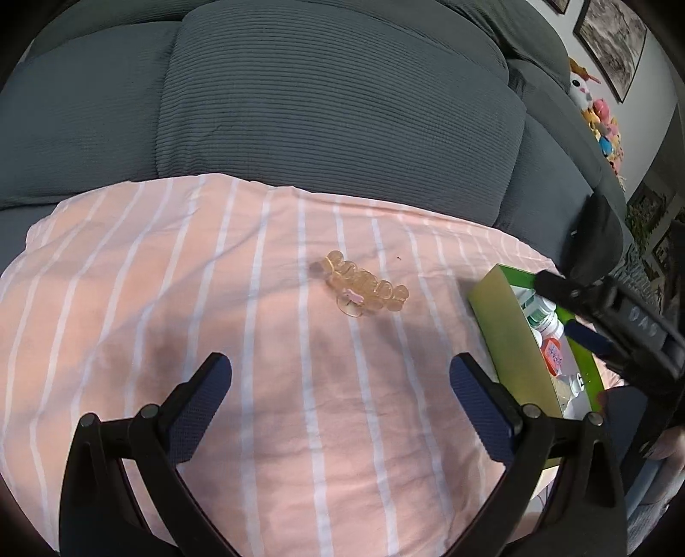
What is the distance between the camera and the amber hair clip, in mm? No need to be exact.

266 millimeters

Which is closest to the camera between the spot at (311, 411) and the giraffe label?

can't see any giraffe label

